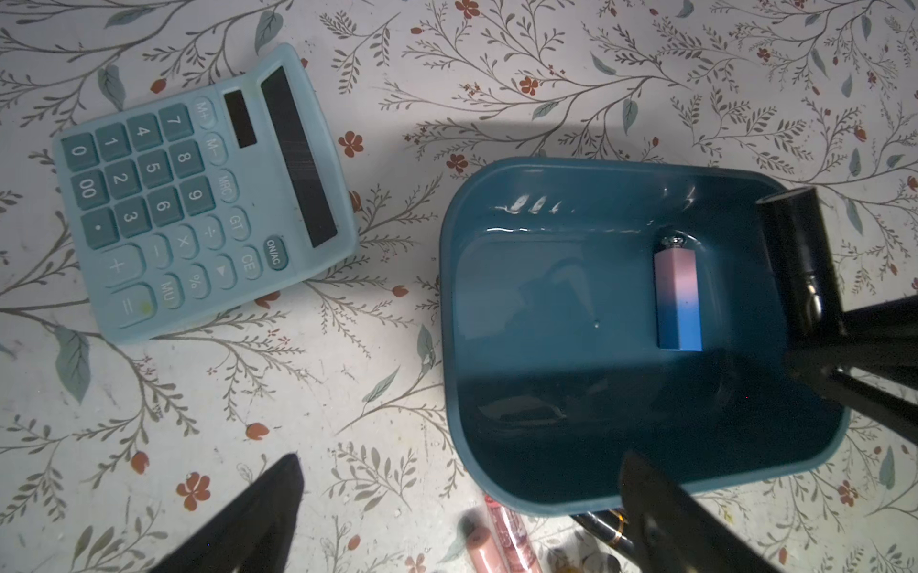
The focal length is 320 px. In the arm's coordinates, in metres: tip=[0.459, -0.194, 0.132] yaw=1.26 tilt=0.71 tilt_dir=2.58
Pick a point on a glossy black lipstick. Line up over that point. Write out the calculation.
Glossy black lipstick: at (794, 248)
Going straight down, the gripper lands at: (422, 410)
Offset right in the picture ≈ 0.151 m
Offset up in the picture ≈ 0.073 m
Picture right, in the arm's axes = (cos(yaw), sin(yaw)) = (cos(1.26), sin(1.26)) = (0.306, 0.952)
Picture up, in the arm's axes = (-sin(yaw), cos(yaw)) = (-0.952, 0.306)
Move = offset right × picture right + offset up × picture up = 0.151 × (0.306, 0.952) + 0.073 × (-0.952, 0.306) = (-0.023, 0.166) m
New position = tip + move = (0.459, -0.194) + (-0.023, 0.166) = (0.436, -0.028) m
Distance to move = √((-0.023)² + 0.166²) = 0.168 m
Already lined up (within 0.02 m)? 0.168 ≥ 0.02, so no
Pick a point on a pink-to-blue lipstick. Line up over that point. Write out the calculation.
Pink-to-blue lipstick: at (678, 297)
Going straight down, the gripper lands at: (422, 410)
Offset right in the picture ≈ 0.174 m
Offset up in the picture ≈ 0.067 m
Picture right, in the arm's axes = (cos(yaw), sin(yaw)) = (cos(1.26), sin(1.26)) = (0.306, 0.952)
Picture up, in the arm's axes = (-sin(yaw), cos(yaw)) = (-0.952, 0.306)
Move = offset right × picture right + offset up × picture up = 0.174 × (0.306, 0.952) + 0.067 × (-0.952, 0.306) = (-0.011, 0.186) m
New position = tip + move = (0.459, -0.194) + (-0.011, 0.186) = (0.448, -0.008) m
Distance to move = √((-0.011)² + 0.186²) = 0.186 m
Already lined up (within 0.02 m)? 0.186 ≥ 0.02, so no
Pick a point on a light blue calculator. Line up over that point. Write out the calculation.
Light blue calculator: at (199, 192)
Going straight down, the gripper lands at: (422, 410)
Offset right in the picture ≈ -0.127 m
Offset up in the picture ≈ 0.114 m
Picture right, in the arm's axes = (cos(yaw), sin(yaw)) = (cos(1.26), sin(1.26)) = (0.306, 0.952)
Picture up, in the arm's axes = (-sin(yaw), cos(yaw)) = (-0.952, 0.306)
Move = offset right × picture right + offset up × picture up = -0.127 × (0.306, 0.952) + 0.114 × (-0.952, 0.306) = (-0.147, -0.086) m
New position = tip + move = (0.459, -0.194) + (-0.147, -0.086) = (0.312, -0.280) m
Distance to move = √((-0.147)² + (-0.086)²) = 0.170 m
Already lined up (within 0.02 m)? 0.170 ≥ 0.02, so no
